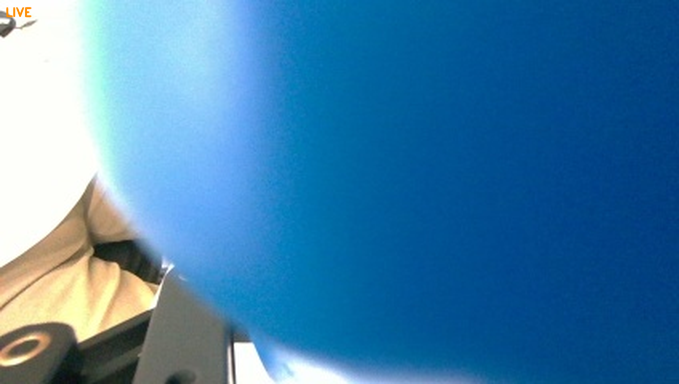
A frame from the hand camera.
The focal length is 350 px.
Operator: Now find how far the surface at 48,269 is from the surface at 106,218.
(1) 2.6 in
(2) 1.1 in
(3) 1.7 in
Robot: 1
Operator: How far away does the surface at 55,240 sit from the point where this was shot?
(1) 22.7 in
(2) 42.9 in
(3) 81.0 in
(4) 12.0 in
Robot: 4
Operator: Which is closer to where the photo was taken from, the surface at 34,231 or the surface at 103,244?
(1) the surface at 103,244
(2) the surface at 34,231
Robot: 2
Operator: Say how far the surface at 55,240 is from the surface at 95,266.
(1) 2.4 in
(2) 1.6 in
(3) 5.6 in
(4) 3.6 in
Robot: 2
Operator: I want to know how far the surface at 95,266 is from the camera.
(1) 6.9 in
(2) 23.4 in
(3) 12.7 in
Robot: 3
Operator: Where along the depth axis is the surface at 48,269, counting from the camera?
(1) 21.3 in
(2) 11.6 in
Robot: 2
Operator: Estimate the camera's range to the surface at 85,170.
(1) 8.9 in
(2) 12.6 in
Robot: 2
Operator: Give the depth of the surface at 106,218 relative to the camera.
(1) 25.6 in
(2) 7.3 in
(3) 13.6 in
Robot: 3
